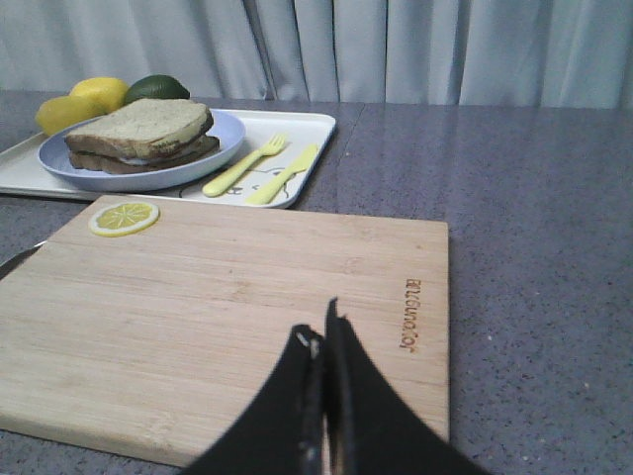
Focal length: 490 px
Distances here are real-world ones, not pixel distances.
How far do you reckon the spot at pixel (379, 229) is from the spot at pixel (255, 418)? -> About 33.5 cm.
Which one is closer to the lens, the spot at pixel (255, 418) or the spot at pixel (165, 374), in this image? -> The spot at pixel (255, 418).
The spot at pixel (379, 229) is how far from the camera? -> About 40.4 cm.
